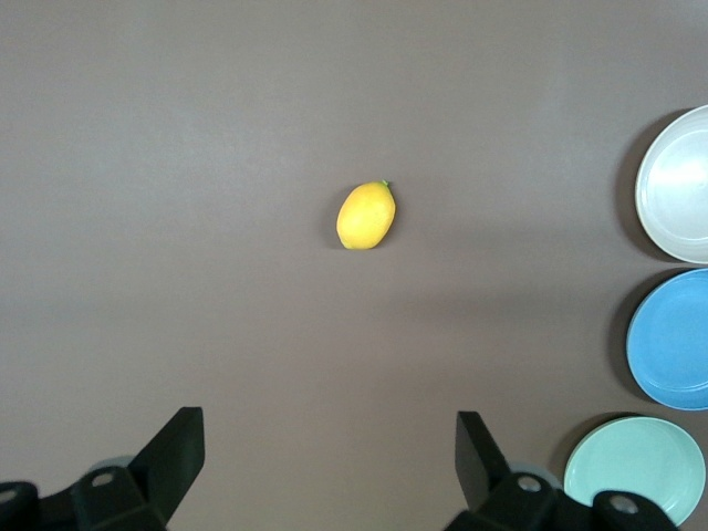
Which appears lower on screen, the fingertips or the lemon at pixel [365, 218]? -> the fingertips
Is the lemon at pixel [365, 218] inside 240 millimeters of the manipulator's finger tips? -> no
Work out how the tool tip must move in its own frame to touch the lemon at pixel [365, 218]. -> 19 millimeters to the right, 93 millimeters up, 348 millimeters forward
